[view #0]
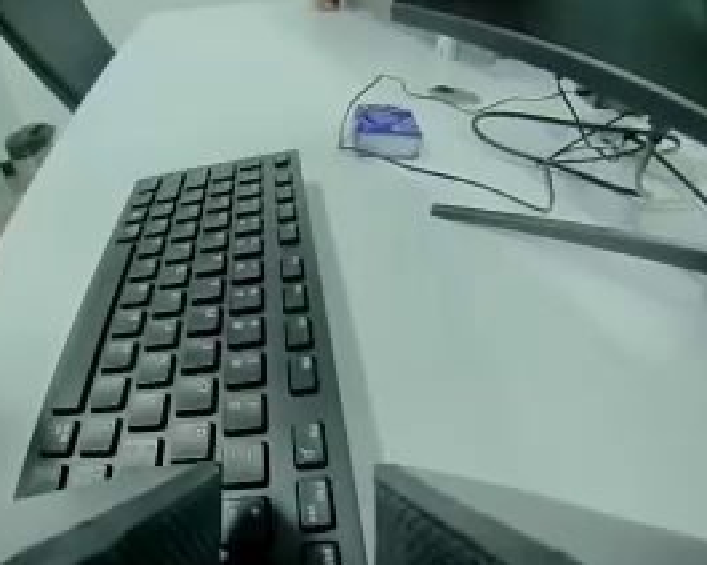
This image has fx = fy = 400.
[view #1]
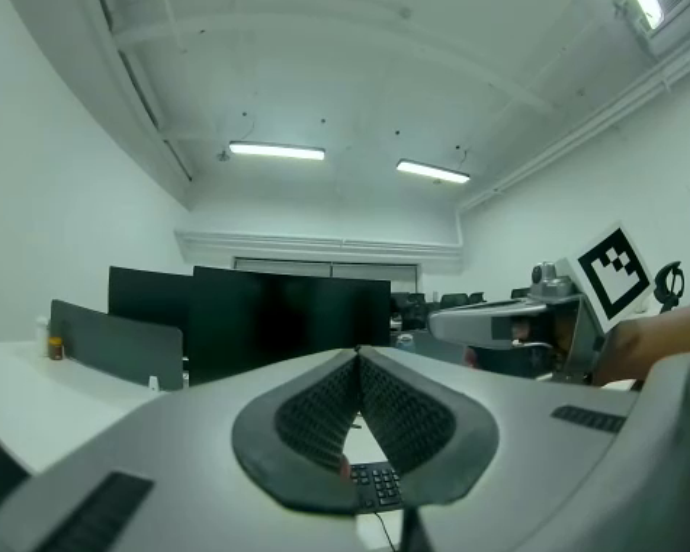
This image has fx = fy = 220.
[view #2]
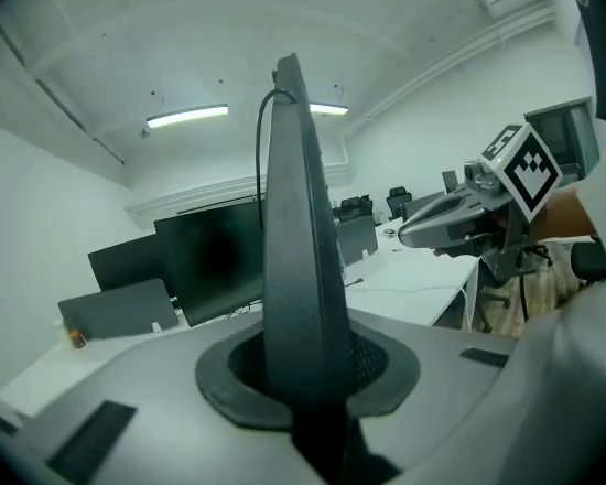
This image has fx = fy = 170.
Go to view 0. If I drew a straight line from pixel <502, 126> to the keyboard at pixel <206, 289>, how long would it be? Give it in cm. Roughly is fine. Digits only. 38
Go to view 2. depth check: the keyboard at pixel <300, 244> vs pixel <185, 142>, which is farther pixel <185, 142>
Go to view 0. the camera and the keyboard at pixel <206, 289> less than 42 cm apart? yes
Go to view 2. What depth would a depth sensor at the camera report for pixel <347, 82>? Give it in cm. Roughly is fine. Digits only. 232
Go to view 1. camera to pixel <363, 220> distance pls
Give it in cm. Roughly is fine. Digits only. 384
